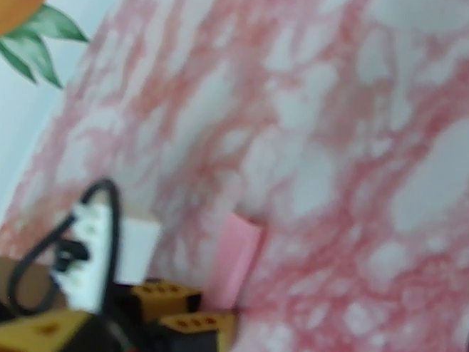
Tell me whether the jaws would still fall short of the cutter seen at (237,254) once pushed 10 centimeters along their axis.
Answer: Yes
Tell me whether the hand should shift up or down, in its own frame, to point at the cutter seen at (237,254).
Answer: Down
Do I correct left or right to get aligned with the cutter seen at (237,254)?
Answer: Left
